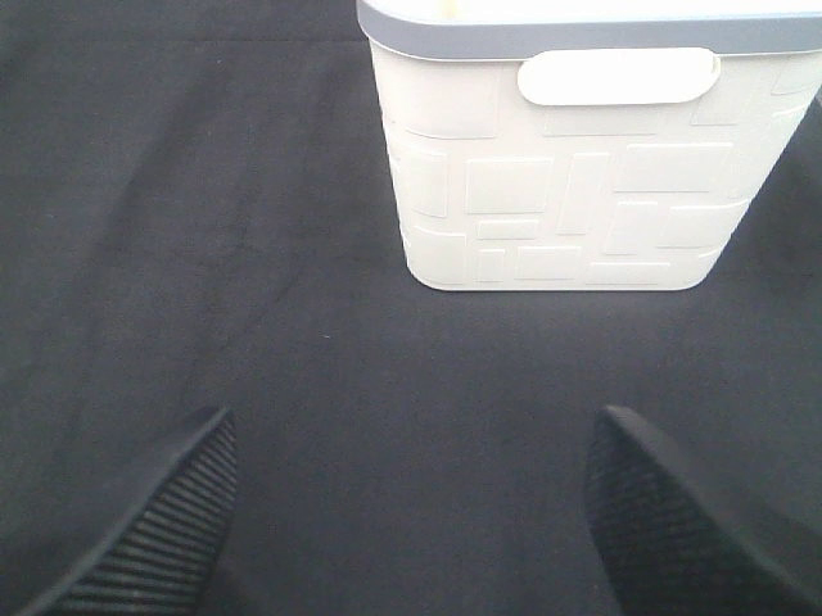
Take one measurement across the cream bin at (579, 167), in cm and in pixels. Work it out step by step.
Actual size ≈ 22.3 cm
Opposite edges: (387, 145), (786, 145)
Size in pixels = 786 - 387 = 399 px
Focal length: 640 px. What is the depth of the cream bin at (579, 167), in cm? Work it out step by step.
Distance from the camera = focal length × actual size / size in pixels = 640 × 22.3 / 399 = 35.8 cm
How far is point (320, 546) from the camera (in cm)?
36.4
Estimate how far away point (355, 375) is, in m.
0.439
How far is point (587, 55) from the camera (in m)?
0.309
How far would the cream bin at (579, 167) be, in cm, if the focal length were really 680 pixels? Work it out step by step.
Distance from the camera = focal length × actual size / size in pixels = 680 × 22.3 / 399 = 38.0 cm
